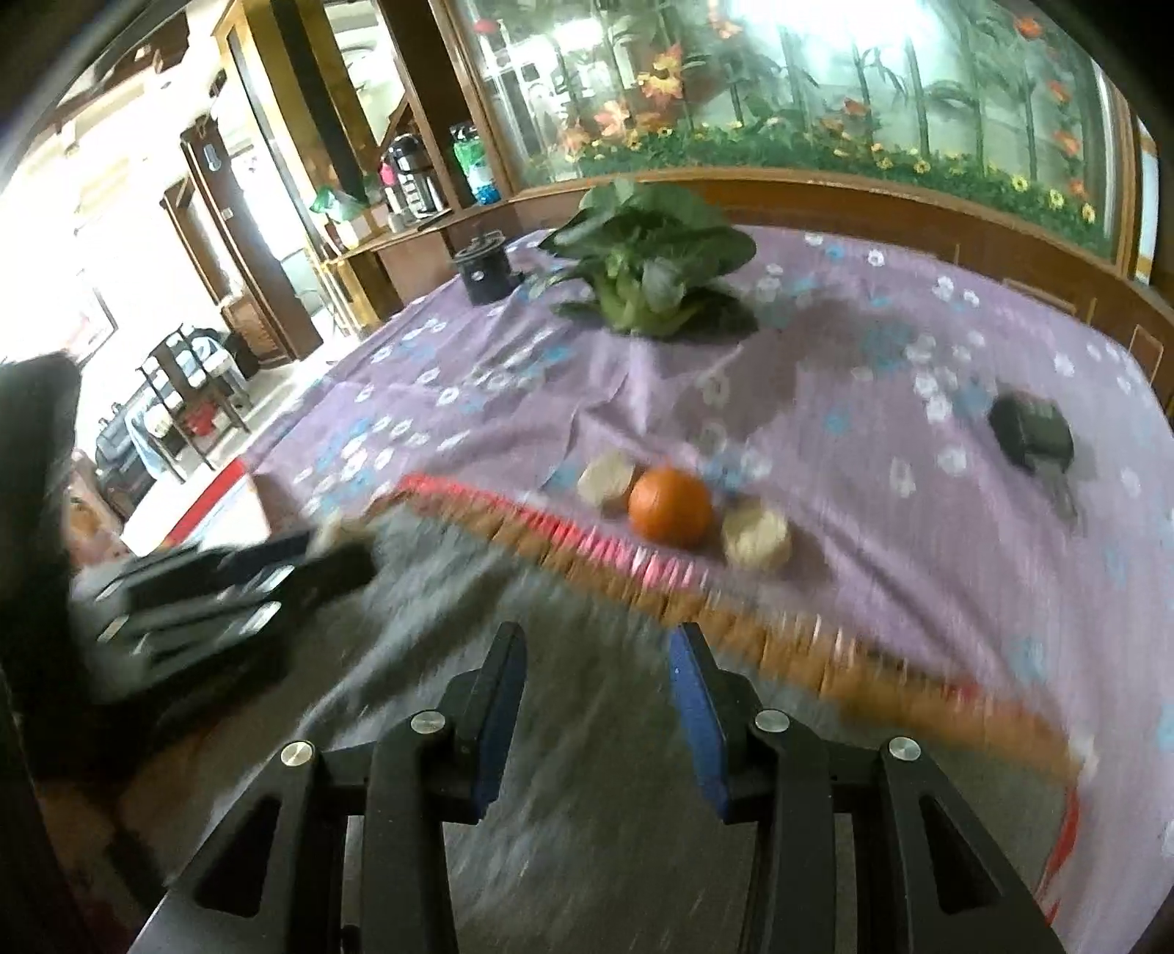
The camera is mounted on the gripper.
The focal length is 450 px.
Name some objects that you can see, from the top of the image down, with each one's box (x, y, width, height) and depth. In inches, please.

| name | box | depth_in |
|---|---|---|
| green plastic bottle | [450, 123, 51, 82] | 40.2 |
| silver thermos | [388, 134, 57, 83] | 47.7 |
| green leafy vegetable | [531, 178, 225, 160] | 9.9 |
| black plastic object | [453, 231, 68, 74] | 16.3 |
| beige round object | [577, 451, 59, 59] | 8.3 |
| orange fruit | [628, 467, 85, 81] | 6.9 |
| beige round object | [722, 501, 70, 70] | 6.6 |
| gray cloth | [145, 509, 918, 445] | 4.9 |

